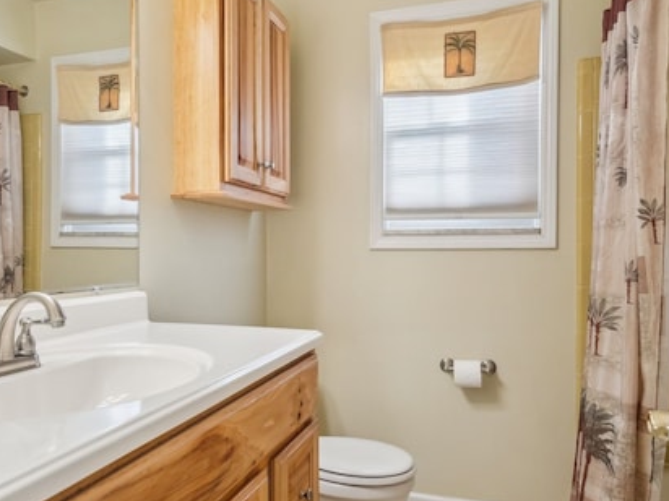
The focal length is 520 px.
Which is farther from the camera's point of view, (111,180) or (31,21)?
(111,180)

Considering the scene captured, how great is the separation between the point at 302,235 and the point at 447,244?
650 mm

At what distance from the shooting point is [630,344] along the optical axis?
5.18ft

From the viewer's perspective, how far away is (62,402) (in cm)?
102

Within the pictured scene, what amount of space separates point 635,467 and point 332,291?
1.28 metres

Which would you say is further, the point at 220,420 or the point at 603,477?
the point at 603,477

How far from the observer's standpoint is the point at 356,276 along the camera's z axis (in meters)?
2.35

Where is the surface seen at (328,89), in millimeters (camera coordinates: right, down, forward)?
(-32, -729, 2377)

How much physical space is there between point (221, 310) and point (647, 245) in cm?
145

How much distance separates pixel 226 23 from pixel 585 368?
64.6 inches

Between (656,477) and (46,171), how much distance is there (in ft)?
6.01

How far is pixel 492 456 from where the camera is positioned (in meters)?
2.20

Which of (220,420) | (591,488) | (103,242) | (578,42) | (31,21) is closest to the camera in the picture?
(220,420)

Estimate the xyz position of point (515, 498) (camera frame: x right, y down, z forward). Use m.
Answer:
(0.73, 1.01, 2.17)

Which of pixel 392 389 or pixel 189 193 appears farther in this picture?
pixel 392 389

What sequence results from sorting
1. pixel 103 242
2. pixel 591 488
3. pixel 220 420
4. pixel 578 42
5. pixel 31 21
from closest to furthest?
pixel 220 420
pixel 31 21
pixel 103 242
pixel 591 488
pixel 578 42

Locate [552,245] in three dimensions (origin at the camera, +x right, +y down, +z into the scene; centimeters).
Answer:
(86, -2, 215)

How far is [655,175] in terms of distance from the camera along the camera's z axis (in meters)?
1.55

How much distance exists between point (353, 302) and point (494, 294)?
0.60 metres

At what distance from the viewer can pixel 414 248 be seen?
7.49ft

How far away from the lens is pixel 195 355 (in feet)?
3.59

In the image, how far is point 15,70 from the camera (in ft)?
3.83

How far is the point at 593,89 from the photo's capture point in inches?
82.4
